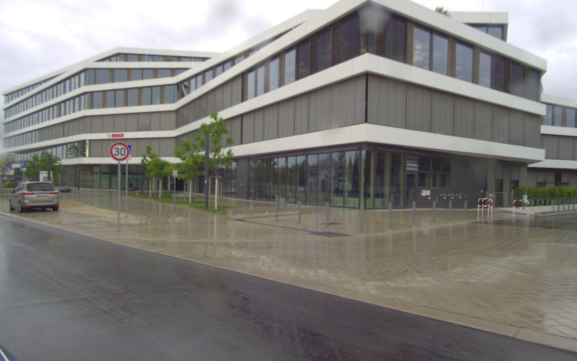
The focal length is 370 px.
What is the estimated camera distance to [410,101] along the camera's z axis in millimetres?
25296

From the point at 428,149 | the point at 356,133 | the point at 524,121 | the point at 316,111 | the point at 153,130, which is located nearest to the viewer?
the point at 356,133

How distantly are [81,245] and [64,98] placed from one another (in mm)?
81409

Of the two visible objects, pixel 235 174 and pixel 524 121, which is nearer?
pixel 524 121

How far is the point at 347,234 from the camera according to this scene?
39.5 feet

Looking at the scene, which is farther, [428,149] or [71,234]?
[428,149]

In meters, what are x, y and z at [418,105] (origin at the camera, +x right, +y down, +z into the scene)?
(9.10, -5.09, 25.53)

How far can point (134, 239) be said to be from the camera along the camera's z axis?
11386mm

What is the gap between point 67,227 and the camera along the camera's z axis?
47.0 feet

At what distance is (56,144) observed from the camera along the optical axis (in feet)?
257

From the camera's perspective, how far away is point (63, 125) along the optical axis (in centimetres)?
7650

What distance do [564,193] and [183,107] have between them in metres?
49.4

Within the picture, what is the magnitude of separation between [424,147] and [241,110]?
19.7 meters

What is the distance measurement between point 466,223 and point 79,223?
1671 centimetres

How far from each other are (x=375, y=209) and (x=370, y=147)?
389cm

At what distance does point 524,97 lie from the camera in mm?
33527

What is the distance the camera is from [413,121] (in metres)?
25.3

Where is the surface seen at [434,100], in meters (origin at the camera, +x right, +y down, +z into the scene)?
(10.63, -5.62, 26.48)

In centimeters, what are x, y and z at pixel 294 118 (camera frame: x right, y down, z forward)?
(48, -484, 2999)

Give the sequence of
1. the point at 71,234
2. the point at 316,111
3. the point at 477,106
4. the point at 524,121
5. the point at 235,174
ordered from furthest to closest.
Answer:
the point at 235,174
the point at 524,121
the point at 477,106
the point at 316,111
the point at 71,234

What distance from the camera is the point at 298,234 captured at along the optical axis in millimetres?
12071

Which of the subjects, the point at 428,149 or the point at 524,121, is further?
the point at 524,121

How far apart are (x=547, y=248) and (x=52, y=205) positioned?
22778 millimetres
